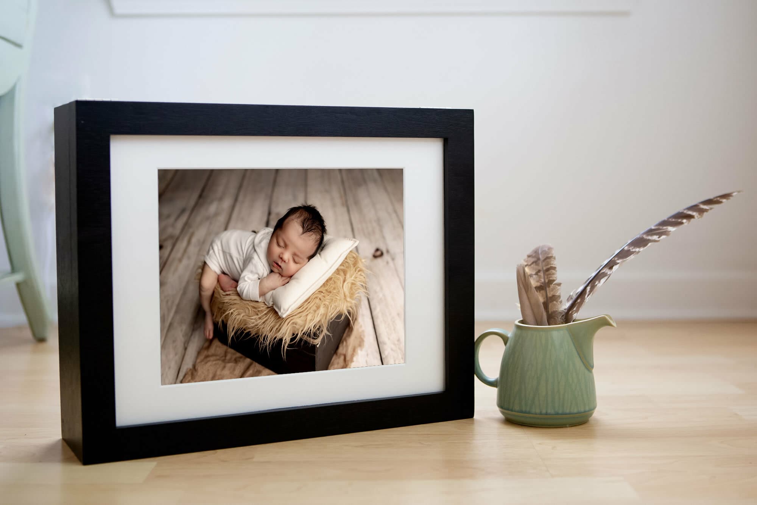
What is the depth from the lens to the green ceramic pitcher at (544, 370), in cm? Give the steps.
Edges: (475, 376), (614, 322)
Physical size across the line of sight ≈ 16.7 cm
Size in the image = sqrt((614 - 475)^2 + (376 - 322)^2) = 149 px
Focal length ≈ 640 px
Depth = focal length * physical size / size in the image = 640 * 16.7 / 149 = 71.7 cm
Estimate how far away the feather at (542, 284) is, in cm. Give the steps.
Edges: (536, 246), (560, 323)
Physical size across the line of sight ≈ 9.3 cm
Size in the image = sqrt((560 - 536)^2 + (323 - 246)^2) = 81 px
Depth = focal length * physical size / size in the image = 640 * 9.3 / 81 = 73.5 cm
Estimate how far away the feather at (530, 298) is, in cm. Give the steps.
Edges: (523, 264), (535, 325)
Physical size across the line of sight ≈ 7.3 cm
Size in the image = sqrt((535 - 523)^2 + (325 - 264)^2) = 62 px
Depth = focal length * physical size / size in the image = 640 * 7.3 / 62 = 75.4 cm
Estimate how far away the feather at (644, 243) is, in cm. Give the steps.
Edges: (563, 321), (730, 192)
Physical size across the line of sight ≈ 23.2 cm
Size in the image = sqrt((730 - 563)^2 + (321 - 192)^2) = 211 px
Depth = focal length * physical size / size in the image = 640 * 23.2 / 211 = 70.4 cm
